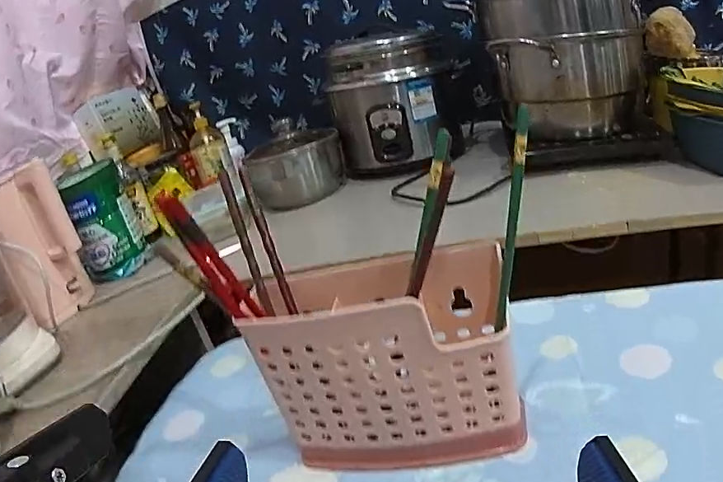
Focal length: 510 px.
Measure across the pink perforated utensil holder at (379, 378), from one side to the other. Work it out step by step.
Physical size ≈ 15.8 cm
Opposite edges: (364, 262), (395, 467)
Apparent size = √((395 - 364)² + (467 - 262)²) = 207 px
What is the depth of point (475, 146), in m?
1.000
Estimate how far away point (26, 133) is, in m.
0.712
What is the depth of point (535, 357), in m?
0.458
